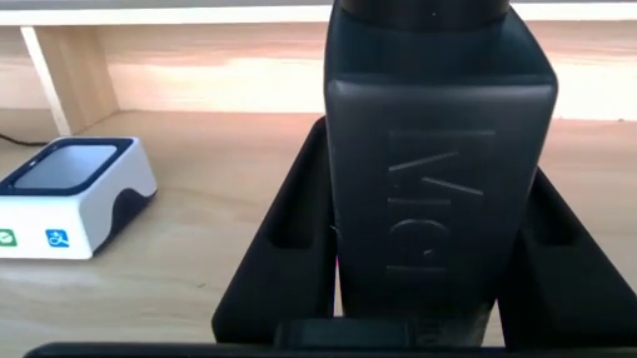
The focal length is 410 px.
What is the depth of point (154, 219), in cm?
38.2
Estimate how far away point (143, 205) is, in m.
0.394
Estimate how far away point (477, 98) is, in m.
0.060
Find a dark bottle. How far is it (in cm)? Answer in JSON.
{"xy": [443, 88], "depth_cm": 6.0}
